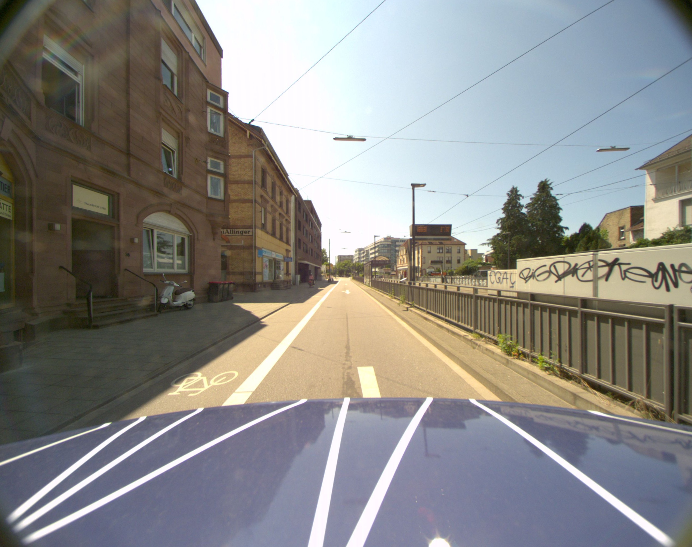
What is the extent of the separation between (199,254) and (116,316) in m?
5.40

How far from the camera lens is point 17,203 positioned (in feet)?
17.7

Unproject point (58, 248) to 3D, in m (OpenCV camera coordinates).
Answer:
(-7.18, -0.62, 6.15)

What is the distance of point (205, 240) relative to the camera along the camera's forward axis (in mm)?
12602

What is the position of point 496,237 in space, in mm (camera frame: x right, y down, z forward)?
(26011, -6222, 42294)

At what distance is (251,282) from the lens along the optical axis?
1994cm

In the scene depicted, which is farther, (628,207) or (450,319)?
(628,207)

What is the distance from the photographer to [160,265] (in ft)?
33.1

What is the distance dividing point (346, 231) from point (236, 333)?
113 feet

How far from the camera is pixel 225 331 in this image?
7.10m

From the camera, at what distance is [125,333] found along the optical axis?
252 inches

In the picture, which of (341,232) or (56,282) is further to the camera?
(341,232)

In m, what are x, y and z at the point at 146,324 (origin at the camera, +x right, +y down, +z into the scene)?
(-6.10, 1.57, 7.48)

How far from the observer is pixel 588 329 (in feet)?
8.10

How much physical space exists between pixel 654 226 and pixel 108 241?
34.3 m

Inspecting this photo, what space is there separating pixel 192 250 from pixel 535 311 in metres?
13.0

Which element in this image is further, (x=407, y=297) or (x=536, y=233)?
(x=536, y=233)

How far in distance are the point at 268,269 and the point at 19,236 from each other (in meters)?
17.4

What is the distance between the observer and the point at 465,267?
213ft

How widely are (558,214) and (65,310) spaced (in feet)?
169

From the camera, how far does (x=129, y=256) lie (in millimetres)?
8174

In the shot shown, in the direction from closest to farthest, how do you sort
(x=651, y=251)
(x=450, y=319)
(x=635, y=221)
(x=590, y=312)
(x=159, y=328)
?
1. (x=590, y=312)
2. (x=450, y=319)
3. (x=159, y=328)
4. (x=651, y=251)
5. (x=635, y=221)

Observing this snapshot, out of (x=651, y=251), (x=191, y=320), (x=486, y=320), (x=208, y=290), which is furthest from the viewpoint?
(x=651, y=251)
